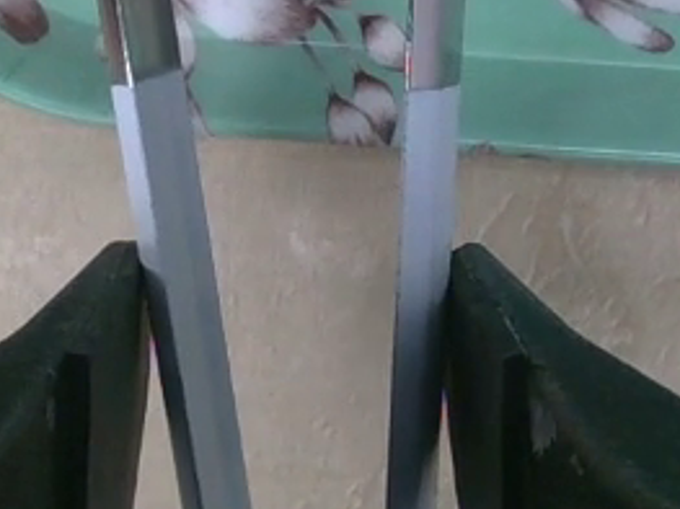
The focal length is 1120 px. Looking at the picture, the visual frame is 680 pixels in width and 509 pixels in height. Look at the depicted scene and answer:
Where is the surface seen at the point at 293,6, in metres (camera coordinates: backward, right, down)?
(-0.174, -0.007, -0.039)

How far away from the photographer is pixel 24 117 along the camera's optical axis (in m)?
0.186

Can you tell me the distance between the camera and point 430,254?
141 millimetres

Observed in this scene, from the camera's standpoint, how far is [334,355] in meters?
0.203

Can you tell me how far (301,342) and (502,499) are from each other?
0.326 ft

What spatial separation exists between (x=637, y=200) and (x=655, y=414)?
104mm

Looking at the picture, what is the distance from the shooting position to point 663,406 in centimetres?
9.4

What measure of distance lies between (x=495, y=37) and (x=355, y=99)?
0.024 meters

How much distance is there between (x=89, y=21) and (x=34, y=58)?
0.012 m

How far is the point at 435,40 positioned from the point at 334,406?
0.087 metres

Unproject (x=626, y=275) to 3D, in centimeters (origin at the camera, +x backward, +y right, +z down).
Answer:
(-19.6, 4.9, 0.3)

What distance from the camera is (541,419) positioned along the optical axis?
3.55 inches

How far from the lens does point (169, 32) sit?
0.424ft

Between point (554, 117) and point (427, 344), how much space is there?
53 millimetres

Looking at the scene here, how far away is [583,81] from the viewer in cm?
17.7

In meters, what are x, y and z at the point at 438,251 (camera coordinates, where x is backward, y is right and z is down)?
(-0.141, 0.012, -0.001)

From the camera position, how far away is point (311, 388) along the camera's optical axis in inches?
8.10

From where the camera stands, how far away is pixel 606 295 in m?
0.197
